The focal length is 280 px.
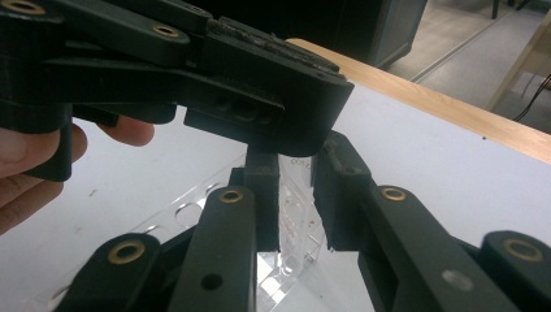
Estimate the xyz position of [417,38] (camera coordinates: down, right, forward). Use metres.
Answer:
(-0.943, 1.144, 2.254)

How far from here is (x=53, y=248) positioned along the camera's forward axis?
0.233m

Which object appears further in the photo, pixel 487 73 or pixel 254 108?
pixel 487 73

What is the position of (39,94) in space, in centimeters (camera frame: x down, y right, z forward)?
(-0.9, -3.6, 4.3)

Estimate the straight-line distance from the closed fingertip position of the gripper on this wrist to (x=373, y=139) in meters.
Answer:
0.251

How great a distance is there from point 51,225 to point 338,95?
0.956 feet

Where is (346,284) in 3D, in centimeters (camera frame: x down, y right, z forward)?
(9.9, 5.5, 21.7)

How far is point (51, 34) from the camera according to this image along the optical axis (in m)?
0.041

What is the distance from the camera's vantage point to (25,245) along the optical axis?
235 mm

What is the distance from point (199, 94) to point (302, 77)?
0.072 ft

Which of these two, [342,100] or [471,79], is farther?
[471,79]

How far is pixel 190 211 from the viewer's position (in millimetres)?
262

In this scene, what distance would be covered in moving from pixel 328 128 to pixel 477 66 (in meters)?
2.397

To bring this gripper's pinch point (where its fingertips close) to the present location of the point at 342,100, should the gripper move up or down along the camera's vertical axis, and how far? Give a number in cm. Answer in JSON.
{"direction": "up", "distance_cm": 1.9}

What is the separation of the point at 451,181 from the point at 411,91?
0.211 metres

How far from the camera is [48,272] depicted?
220mm

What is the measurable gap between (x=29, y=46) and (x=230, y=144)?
289mm

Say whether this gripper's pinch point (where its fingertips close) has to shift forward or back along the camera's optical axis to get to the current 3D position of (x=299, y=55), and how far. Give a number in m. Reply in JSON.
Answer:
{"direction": "back", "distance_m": 0.038}

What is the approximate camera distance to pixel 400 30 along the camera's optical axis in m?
1.601

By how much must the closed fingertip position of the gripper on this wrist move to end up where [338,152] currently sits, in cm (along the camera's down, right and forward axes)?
(-0.8, 1.2, -2.1)

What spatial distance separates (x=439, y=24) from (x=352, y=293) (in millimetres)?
2975

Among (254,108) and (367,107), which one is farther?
(367,107)

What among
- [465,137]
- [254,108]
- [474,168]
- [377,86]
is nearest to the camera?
[254,108]

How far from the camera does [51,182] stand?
10.1 centimetres

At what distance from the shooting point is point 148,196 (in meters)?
0.273

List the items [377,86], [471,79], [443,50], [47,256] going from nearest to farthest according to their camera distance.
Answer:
[47,256], [377,86], [471,79], [443,50]

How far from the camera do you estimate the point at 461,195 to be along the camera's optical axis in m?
0.279
